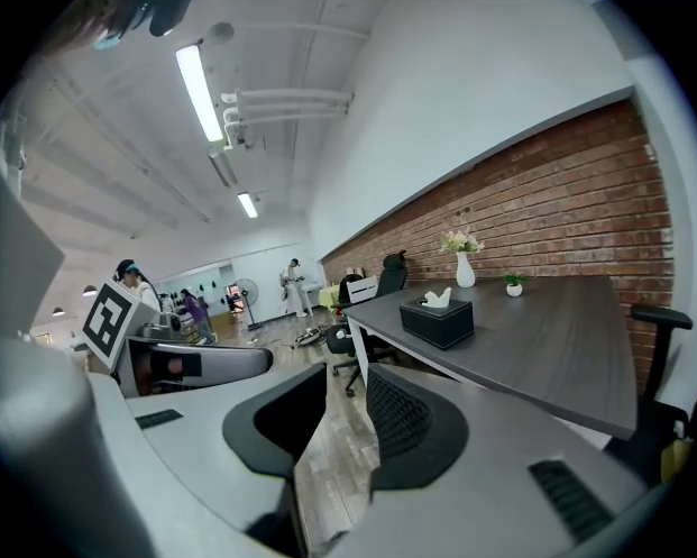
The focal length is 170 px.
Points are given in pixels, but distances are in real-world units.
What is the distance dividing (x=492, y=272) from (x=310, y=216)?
160.33 inches

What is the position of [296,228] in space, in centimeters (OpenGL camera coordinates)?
(-141.8, 138.9, -443.9)

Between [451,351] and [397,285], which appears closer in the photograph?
[451,351]

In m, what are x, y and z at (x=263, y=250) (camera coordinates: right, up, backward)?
(-2.245, 0.740, -4.153)

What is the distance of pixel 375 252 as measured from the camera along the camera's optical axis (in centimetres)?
204.8

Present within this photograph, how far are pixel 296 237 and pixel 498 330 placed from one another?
4.629 meters

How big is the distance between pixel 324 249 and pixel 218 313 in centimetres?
355.0

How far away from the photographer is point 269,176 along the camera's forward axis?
2822 mm

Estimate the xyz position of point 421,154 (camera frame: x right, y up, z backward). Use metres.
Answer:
(0.486, 0.831, -0.929)

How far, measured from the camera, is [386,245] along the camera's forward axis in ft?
5.927

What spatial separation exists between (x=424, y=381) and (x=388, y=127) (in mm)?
1636

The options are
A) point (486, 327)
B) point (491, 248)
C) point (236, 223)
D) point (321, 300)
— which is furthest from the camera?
point (236, 223)

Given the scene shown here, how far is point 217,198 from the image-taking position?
2966 millimetres

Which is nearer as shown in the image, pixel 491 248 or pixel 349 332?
pixel 491 248

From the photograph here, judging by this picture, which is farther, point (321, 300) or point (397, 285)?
point (321, 300)

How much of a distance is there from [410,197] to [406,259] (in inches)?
23.43

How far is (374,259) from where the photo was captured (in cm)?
211.9

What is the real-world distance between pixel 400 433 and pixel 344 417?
1.307 m

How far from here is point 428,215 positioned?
3.928 ft

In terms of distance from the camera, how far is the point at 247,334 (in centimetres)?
350.0

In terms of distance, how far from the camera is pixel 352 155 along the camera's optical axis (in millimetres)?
1659

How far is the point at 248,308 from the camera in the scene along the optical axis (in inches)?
157.71

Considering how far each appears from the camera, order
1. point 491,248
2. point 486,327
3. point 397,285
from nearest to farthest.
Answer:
point 486,327, point 491,248, point 397,285
